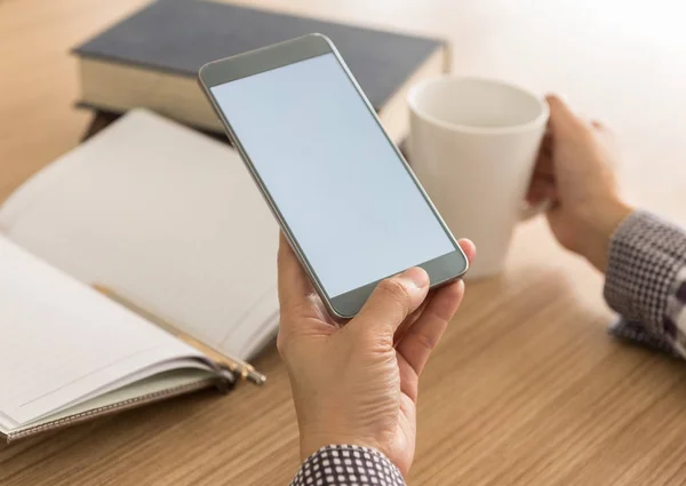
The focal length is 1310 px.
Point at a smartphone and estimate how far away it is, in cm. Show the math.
Position in the image: (329, 169)
Opposite edges: (247, 53), (432, 286)
Size in the image = sqrt((432 - 247)^2 + (286 - 53)^2) = 298 px
Actual size: about 15.5 cm
Depth = focal length * actual size / size in the image = 1310 * 15.5 / 298 = 68.1 cm
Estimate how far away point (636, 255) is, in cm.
76.6
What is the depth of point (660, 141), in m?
0.974
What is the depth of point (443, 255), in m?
0.669
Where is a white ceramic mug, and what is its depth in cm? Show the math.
Position in the image: (477, 157)
Opposite edges: (463, 79), (493, 273)
Size in the image = sqrt((493 - 463)^2 + (273 - 79)^2) = 196 px
Actual size: about 11.8 cm
Depth = focal length * actual size / size in the image = 1310 * 11.8 / 196 = 78.9 cm
